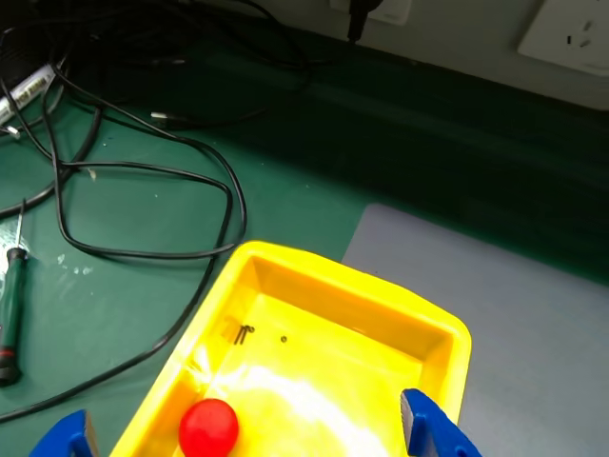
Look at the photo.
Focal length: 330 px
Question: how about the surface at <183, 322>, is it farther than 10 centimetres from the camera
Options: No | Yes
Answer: Yes

